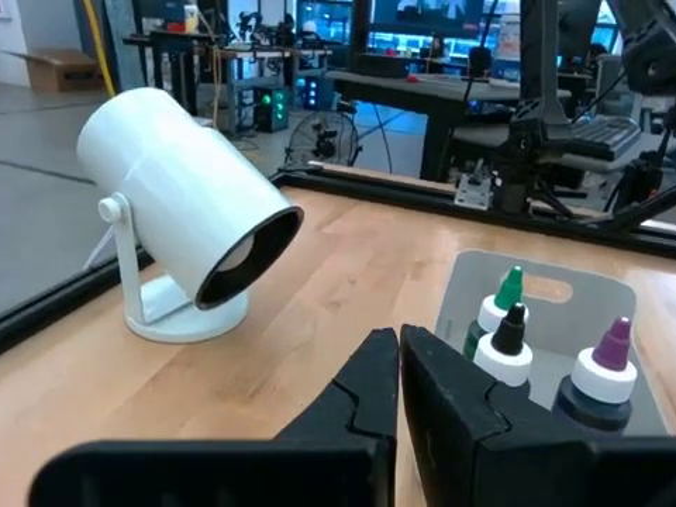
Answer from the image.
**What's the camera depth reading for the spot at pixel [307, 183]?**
The spot at pixel [307, 183] sits about 30.3 in away.

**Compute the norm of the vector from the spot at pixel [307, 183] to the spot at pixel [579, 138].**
Roughly 22.4 in.

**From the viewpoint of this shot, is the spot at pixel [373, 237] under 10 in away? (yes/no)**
no

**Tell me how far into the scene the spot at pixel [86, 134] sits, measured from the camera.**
Estimated at 13.5 in.

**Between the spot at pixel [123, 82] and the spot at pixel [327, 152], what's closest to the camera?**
The spot at pixel [327, 152] is closer to the camera.

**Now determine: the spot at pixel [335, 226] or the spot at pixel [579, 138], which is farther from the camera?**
That's the spot at pixel [579, 138].

